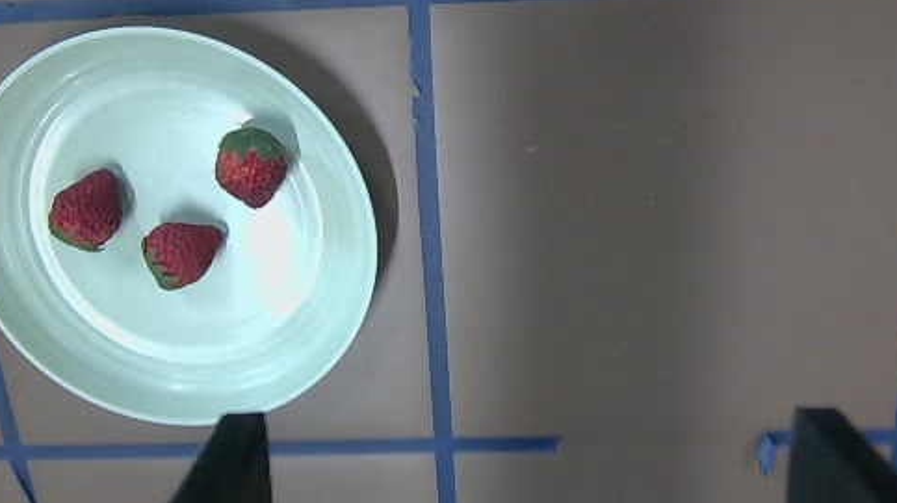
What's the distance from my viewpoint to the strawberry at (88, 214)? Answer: approximately 39.9 cm
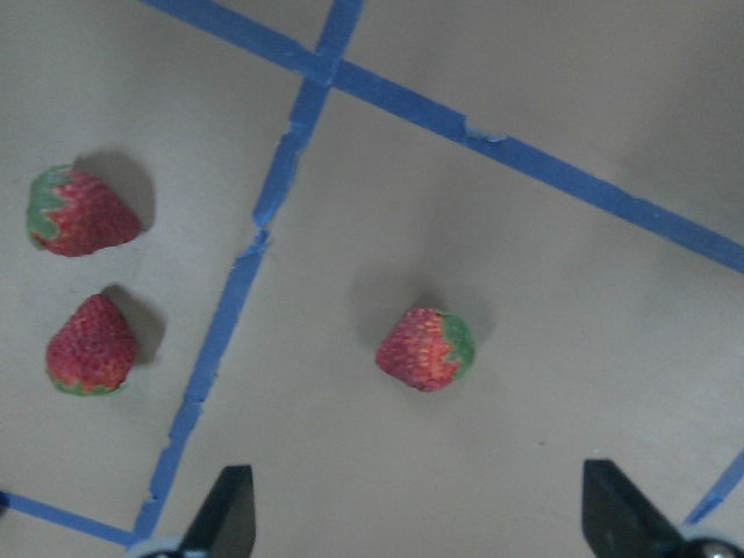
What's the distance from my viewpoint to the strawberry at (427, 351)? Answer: approximately 19.7 cm
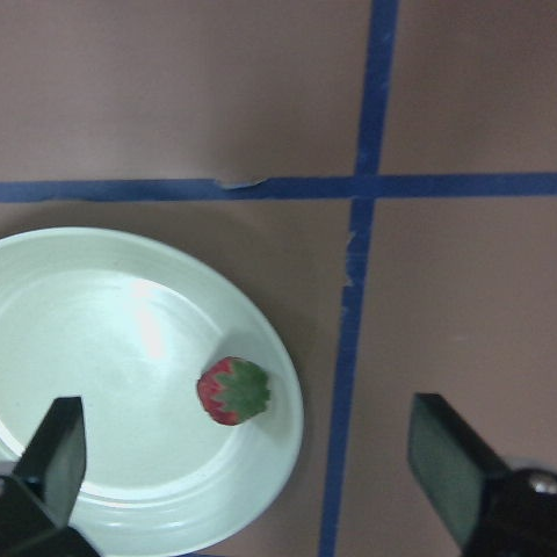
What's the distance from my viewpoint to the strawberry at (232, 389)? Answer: approximately 25.3 cm
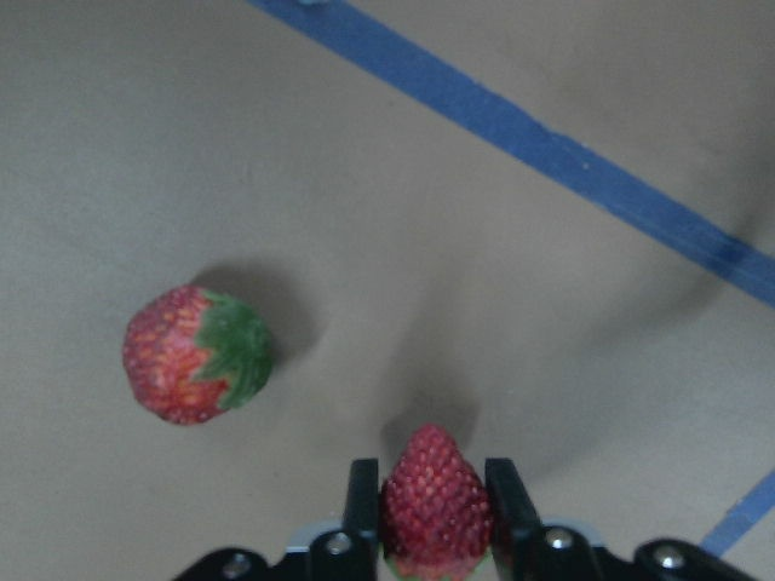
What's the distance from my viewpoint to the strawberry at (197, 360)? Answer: approximately 12.1 cm
